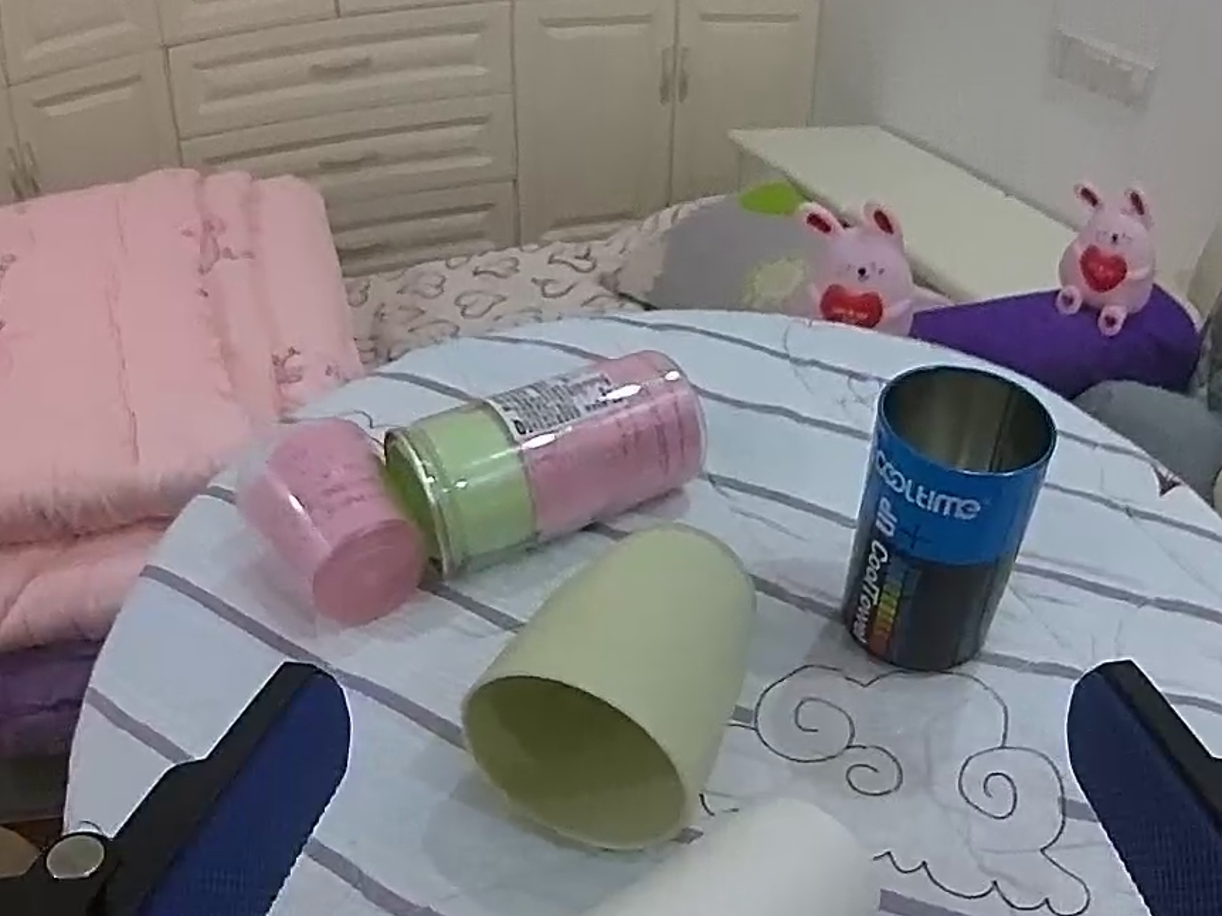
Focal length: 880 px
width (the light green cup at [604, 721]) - 7.2 centimeters
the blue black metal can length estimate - 12.0 centimeters
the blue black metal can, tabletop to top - 10.4 centimeters
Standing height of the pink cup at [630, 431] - 6.2 centimeters
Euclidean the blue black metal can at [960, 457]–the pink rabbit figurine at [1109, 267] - 70.2 centimeters
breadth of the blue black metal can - 5.9 centimeters
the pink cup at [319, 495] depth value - 32.6 centimeters
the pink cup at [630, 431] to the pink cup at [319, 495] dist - 13.5 centimeters
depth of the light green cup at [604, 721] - 30.8 centimeters
